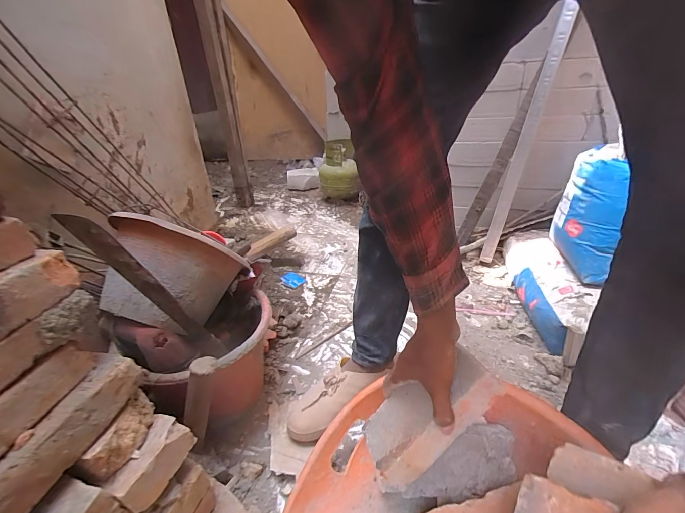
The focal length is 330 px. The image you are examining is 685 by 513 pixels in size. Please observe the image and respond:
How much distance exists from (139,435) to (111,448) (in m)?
0.032

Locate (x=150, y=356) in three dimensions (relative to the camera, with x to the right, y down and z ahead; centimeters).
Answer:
(-31.0, 16.2, 53.8)

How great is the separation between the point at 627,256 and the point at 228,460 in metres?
0.697

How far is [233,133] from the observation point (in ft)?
5.503

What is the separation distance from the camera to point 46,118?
81.7 centimetres

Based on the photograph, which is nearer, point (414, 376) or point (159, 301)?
point (414, 376)

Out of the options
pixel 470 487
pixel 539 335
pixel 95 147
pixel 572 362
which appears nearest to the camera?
pixel 470 487

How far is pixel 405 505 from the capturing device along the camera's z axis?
0.519m

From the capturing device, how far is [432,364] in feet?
1.286

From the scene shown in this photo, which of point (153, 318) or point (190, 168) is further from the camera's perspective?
point (190, 168)

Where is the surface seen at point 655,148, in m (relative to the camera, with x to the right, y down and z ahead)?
(0.352, -0.122, 0.373)

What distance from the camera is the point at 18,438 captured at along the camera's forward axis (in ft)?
0.963

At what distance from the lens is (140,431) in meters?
0.374

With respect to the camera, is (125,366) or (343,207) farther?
(343,207)

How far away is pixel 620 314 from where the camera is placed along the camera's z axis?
40.7cm

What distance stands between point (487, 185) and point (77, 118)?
1.205 metres

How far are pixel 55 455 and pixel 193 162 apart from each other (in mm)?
1255

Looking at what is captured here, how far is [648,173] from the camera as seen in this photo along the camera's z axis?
38.1 cm

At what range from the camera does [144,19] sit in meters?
1.112

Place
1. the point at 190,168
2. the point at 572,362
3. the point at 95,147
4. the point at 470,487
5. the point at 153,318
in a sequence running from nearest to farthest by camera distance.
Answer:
the point at 470,487, the point at 153,318, the point at 572,362, the point at 95,147, the point at 190,168

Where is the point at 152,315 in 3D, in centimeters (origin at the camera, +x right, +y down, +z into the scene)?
(-31.6, 9.9, 55.2)

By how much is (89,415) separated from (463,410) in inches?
15.90

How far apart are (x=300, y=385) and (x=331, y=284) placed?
0.419 meters
